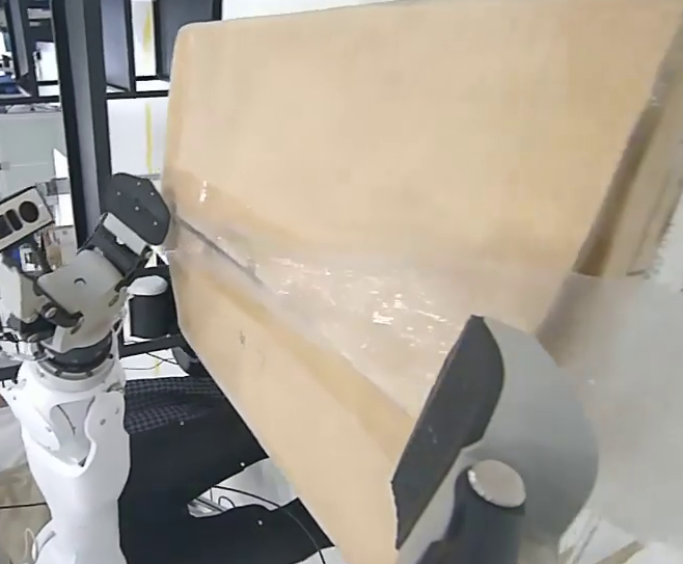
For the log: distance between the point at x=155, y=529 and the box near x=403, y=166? approx. 103.5 cm
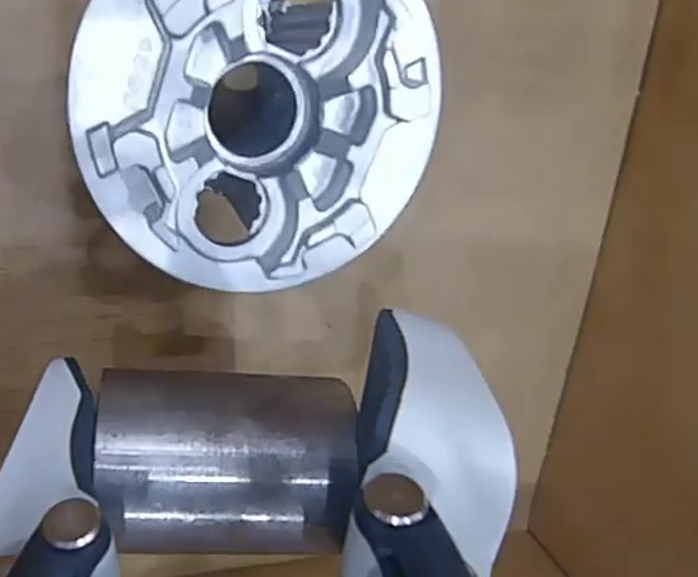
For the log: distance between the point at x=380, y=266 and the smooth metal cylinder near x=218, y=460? approx. 9.1 cm
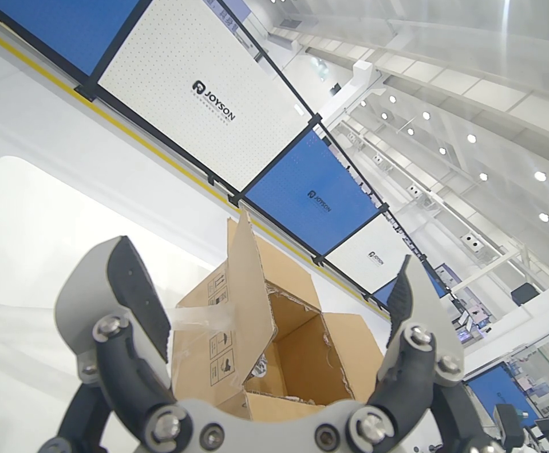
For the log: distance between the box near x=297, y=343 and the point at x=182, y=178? approx. 199.3 cm
